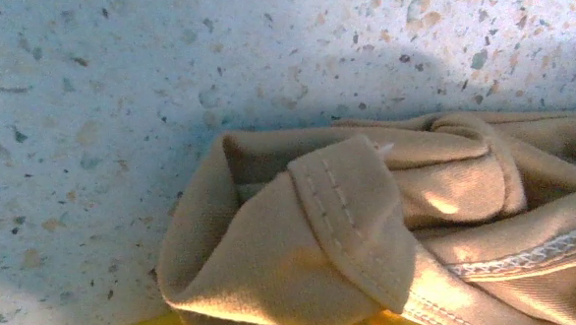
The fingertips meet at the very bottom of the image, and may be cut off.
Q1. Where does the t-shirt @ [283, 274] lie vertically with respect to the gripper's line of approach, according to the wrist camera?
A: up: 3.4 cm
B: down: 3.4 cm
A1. A

